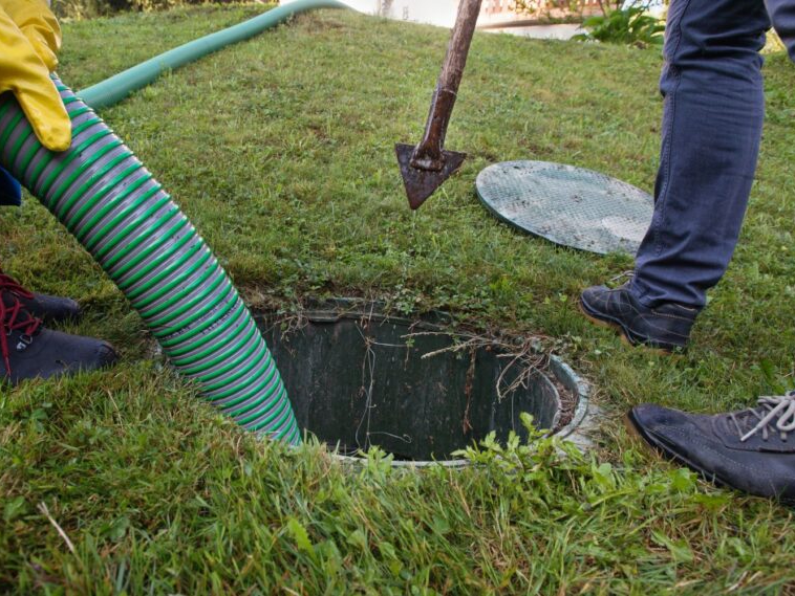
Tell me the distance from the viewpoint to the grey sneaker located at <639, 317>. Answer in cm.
Approximately 119.0 cm.
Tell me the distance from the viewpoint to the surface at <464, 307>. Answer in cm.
Approximately 134.9 cm.
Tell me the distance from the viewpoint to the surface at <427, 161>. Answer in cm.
Approximately 125.0 cm.
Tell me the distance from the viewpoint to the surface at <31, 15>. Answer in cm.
Approximately 97.0 cm.
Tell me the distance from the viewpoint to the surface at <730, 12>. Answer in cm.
Approximately 106.0 cm.
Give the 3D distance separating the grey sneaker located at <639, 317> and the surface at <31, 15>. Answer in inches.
Approximately 36.6 in.
